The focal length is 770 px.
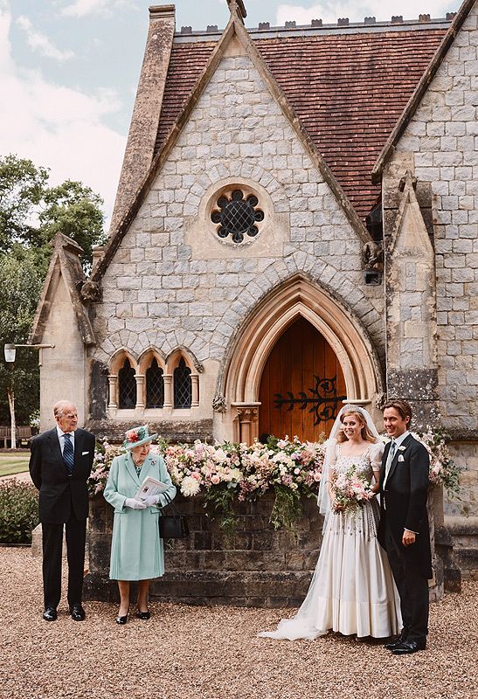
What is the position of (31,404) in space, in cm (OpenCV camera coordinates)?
(-980, 262, 3609)

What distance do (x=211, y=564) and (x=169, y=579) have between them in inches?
16.6

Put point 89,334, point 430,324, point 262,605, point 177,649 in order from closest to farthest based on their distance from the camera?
point 177,649 → point 262,605 → point 430,324 → point 89,334

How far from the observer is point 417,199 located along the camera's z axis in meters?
8.52

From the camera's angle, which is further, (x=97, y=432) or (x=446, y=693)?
(x=97, y=432)

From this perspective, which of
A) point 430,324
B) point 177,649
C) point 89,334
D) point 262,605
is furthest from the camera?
point 89,334

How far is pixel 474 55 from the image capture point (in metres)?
9.23

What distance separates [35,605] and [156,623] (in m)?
1.46

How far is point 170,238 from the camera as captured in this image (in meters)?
10.0

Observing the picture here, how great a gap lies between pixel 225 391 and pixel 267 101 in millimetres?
3812

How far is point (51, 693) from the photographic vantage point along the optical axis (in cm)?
485

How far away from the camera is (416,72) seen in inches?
481

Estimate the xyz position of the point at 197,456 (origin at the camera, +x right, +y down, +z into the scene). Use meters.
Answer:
(-0.40, 1.04, 7.42)

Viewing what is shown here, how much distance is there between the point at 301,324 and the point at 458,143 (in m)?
3.10

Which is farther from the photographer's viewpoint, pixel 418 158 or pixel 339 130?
pixel 339 130

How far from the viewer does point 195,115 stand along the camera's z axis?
33.1 feet

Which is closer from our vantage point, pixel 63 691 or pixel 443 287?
pixel 63 691

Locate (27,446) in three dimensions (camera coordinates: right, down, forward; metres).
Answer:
(-10.94, 5.04, 39.62)

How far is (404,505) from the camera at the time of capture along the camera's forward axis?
5688 millimetres

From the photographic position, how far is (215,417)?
32.1 feet

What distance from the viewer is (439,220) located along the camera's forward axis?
9.15 m

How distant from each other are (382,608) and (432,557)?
61.9 inches

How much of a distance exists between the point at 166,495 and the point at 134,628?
3.63ft
